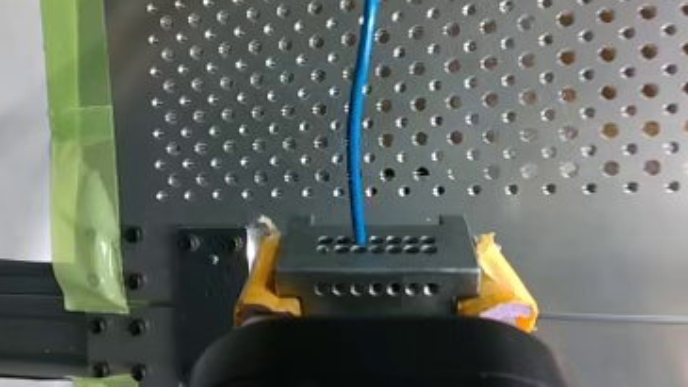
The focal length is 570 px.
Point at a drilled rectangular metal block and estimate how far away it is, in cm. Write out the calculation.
Pixel: (404, 274)
Edges: (278, 266), (477, 266)
Apparent span = 477 - 278 = 199 px
Real span ≈ 4.0 cm
Distance = focal length × real span / apparent span = 570 × 4.0 / 199 = 11.5 cm
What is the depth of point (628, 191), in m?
0.30
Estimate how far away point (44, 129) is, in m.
0.39
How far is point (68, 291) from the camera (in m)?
0.38
